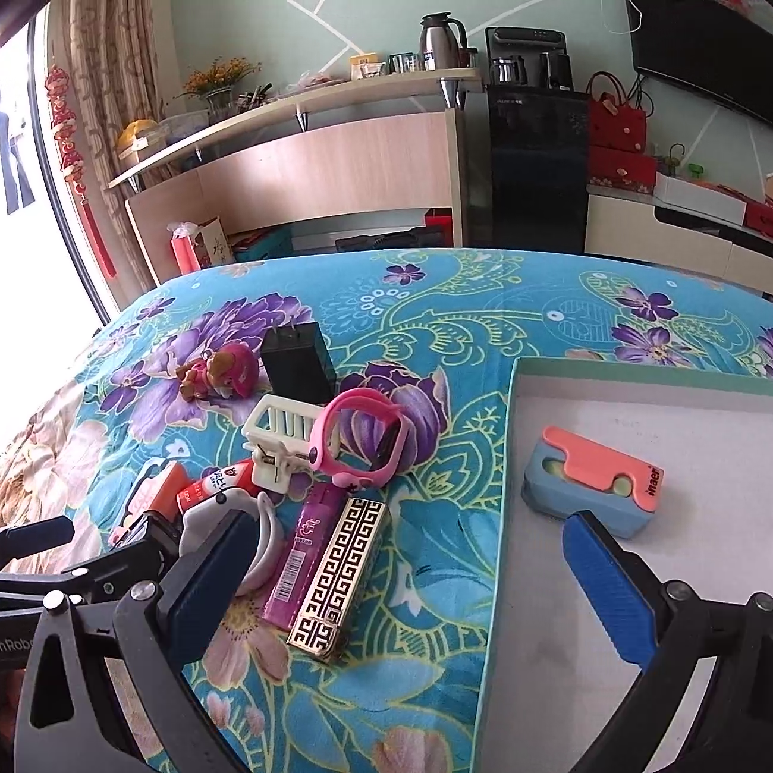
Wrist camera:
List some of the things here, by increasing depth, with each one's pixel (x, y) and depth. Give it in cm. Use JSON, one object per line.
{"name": "patterned rectangular lighter", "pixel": [337, 587], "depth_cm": 14.1}
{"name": "white claw clip", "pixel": [200, 520], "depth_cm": 15.5}
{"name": "blue and coral toy", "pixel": [567, 473], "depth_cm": 16.1}
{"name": "purple box", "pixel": [323, 508], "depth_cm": 17.7}
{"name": "white claw clip", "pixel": [277, 432], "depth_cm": 19.1}
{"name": "pink wristwatch", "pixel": [372, 402], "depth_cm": 20.6}
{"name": "black box", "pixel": [298, 364], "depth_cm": 22.5}
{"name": "pink figurine toy", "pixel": [235, 367], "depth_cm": 24.3}
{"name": "black refrigerator", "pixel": [539, 137], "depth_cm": 85.2}
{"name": "red handbag", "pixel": [611, 167], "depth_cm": 99.0}

